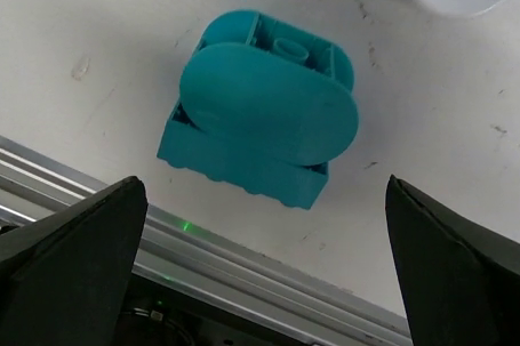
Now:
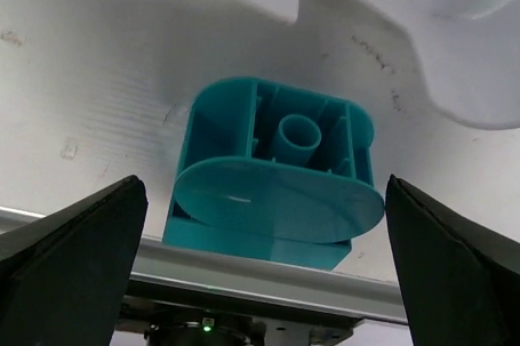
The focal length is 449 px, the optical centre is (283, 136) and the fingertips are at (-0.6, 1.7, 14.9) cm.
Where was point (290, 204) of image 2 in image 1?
[276, 107]
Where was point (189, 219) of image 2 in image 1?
[186, 124]
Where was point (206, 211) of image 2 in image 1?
[203, 114]
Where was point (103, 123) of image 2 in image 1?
[120, 43]
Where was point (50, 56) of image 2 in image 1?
out of view
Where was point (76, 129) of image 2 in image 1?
[93, 46]
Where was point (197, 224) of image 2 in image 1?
[192, 130]
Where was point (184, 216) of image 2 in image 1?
[183, 119]
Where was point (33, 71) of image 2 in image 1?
out of view
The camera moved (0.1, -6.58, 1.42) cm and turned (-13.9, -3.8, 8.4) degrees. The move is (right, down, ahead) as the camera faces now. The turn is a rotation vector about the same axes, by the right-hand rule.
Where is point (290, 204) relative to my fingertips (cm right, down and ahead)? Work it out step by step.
Match in image 1: (276, 107)
Lens distortion: small
With the camera's turn undone = (276, 107) rotated by (13.9, 3.8, -8.4) degrees = (294, -7)
Parallax in y = -7 - 204 = -211 px
Pixels from centre = -7 - 136 = -143 px
Depth = (focal length * move down - pixels from centre * move ahead) / parallax = (449 * (-6.58) - (-143) * 1.42) / (-211) = (-2954.42 - (-203.06)) / (-211) = -2751.36 / (-211) = 13.0 cm
Right of the camera = (x - centre x) * depth / focal length = (290 - 283) * 13.0 / 449 = 0.2 cm
Down from the camera = (y - centre y) * depth / focal length = (204 - 136) * 13.0 / 449 = 2.0 cm
From the fingertips = (right, down, depth) - fingertips = (0.2, 2.0, 13.0) - (-0.6, 1.7, 14.9) = (0.8, 0.3, -1.9) cm
Is that point where the fingertips would close? maybe
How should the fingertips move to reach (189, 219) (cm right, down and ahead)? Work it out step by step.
Match in image 1: (186, 124)
Lens distortion: small
With the camera's turn undone = (186, 124) rotated by (13.9, 3.8, -8.4) degrees = (205, 26)
Parallax in y = 26 - 219 = -193 px
Pixels from centre = 26 - 136 = -110 px
Depth = (focal length * move down - pixels from centre * move ahead) / parallax = (449 * (-6.58) - (-110) * 1.42) / (-193) = (-2954.42 - (-156.2)) / (-193) = -2798.22 / (-193) = 14.5 cm
Right of the camera = (x - centre x) * depth / focal length = (189 - 283) * 14.5 / 449 = -3.0 cm
Down from the camera = (y - centre y) * depth / focal length = (219 - 136) * 14.5 / 449 = 2.7 cm
From the fingertips = (right, down, depth) - fingertips = (-3.0, 2.7, 14.5) - (-0.6, 1.7, 14.9) = (-2.4, 1.0, -0.4) cm
Is that point where the fingertips would close? maybe
